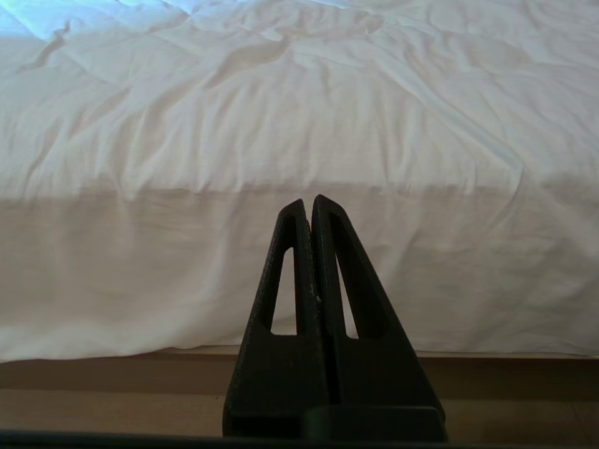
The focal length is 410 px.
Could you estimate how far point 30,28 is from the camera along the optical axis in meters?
0.550

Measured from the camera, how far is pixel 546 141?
14.35 inches

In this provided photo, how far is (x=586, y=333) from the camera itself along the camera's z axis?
44.2 centimetres

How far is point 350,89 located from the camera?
407mm

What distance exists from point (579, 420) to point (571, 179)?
624 mm

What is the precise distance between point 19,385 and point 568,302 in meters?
0.932

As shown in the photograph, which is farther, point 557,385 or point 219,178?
point 557,385

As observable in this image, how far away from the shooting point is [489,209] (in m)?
0.358

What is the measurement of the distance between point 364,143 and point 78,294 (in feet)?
1.087

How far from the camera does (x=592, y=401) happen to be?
77.6cm

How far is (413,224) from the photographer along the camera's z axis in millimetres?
364

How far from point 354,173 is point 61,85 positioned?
1.066 ft

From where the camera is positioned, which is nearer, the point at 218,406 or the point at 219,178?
the point at 219,178

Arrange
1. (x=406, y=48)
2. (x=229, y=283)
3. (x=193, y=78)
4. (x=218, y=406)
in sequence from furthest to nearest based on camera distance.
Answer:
(x=218, y=406)
(x=406, y=48)
(x=193, y=78)
(x=229, y=283)

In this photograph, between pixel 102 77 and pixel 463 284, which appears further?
pixel 102 77

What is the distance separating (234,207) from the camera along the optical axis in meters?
0.354

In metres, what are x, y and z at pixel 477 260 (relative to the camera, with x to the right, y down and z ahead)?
(0.162, 0.033, 0.382)

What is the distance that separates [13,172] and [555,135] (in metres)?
0.479

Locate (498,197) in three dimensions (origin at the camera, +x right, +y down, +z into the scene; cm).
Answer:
(16.8, -2.3, 35.4)

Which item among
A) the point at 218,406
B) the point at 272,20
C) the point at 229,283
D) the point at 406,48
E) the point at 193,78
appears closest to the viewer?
the point at 229,283

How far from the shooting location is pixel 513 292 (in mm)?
407

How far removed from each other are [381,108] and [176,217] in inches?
8.48

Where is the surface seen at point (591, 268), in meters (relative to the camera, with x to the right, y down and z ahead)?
(0.265, 0.040, 0.383)
